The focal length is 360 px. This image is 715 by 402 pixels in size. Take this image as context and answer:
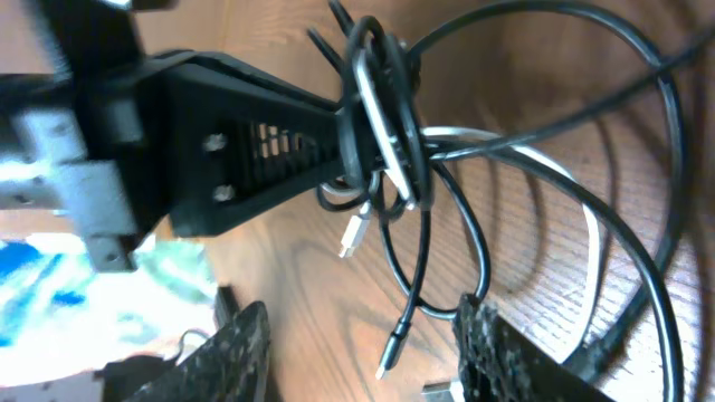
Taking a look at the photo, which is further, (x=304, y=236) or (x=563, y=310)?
(x=304, y=236)

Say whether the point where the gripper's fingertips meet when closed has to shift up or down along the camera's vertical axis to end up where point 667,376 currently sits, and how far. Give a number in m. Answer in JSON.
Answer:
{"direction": "down", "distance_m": 0.020}

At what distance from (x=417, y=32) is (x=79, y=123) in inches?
7.59

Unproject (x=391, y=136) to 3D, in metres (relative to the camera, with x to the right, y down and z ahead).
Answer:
(0.011, -0.019, 0.112)

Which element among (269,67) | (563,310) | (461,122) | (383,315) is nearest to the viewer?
(563,310)

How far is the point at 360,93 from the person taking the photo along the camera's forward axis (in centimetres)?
11.2

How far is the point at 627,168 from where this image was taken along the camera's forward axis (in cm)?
12.6

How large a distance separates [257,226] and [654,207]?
0.440 meters

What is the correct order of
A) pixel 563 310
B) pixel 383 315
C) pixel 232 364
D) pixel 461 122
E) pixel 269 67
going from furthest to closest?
pixel 269 67 → pixel 383 315 → pixel 461 122 → pixel 563 310 → pixel 232 364

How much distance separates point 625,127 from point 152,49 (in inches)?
33.39

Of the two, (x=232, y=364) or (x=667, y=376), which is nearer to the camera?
(x=232, y=364)

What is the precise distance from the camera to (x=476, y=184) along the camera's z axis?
181 mm

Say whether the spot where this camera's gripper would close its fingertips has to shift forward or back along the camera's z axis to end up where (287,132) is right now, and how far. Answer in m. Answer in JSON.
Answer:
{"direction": "forward", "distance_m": 0.045}

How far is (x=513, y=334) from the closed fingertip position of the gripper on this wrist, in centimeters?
4.0

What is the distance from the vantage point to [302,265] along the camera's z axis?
1.180 feet

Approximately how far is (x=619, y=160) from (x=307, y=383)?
304mm

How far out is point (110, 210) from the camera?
0.114 m

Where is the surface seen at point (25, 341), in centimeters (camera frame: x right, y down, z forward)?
(-72.1, 31.1, 78.8)

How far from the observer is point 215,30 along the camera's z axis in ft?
2.584

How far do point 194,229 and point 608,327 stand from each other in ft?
0.515

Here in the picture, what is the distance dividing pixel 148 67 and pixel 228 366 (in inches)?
3.95

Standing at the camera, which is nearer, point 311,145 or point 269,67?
point 311,145

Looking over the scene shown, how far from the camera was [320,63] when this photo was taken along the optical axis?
35.3 cm

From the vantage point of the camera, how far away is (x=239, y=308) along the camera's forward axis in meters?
0.544

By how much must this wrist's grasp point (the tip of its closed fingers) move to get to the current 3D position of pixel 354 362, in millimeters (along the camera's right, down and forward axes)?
(1, 85, 172)

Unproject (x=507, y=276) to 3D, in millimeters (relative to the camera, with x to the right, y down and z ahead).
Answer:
(69, 35, 163)

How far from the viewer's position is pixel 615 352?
0.125 metres
